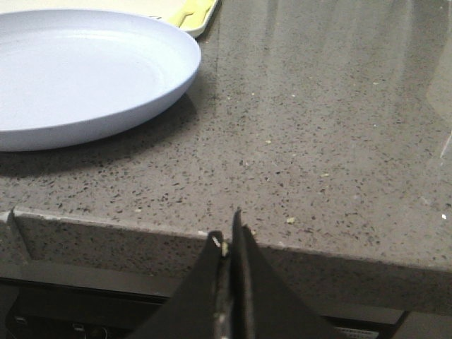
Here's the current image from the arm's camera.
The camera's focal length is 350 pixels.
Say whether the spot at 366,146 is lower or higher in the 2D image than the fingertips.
higher
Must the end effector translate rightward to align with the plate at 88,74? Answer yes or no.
no
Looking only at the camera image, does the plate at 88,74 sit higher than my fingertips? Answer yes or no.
yes
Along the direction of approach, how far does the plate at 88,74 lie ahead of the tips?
8 inches
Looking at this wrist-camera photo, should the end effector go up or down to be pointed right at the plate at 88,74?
up
